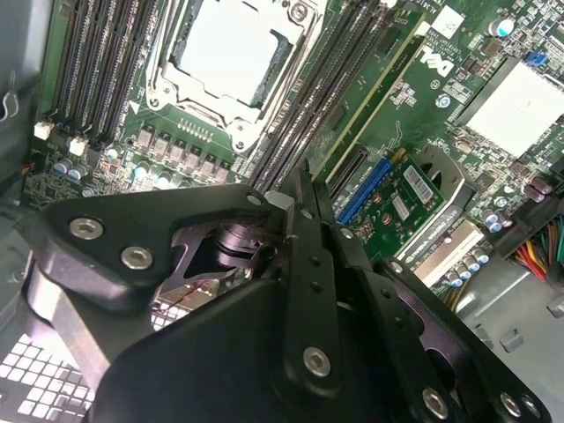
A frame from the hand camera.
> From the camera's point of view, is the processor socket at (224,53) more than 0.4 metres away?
No.
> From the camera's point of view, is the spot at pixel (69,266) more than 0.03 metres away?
Yes.
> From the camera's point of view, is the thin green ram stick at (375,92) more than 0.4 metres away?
No.
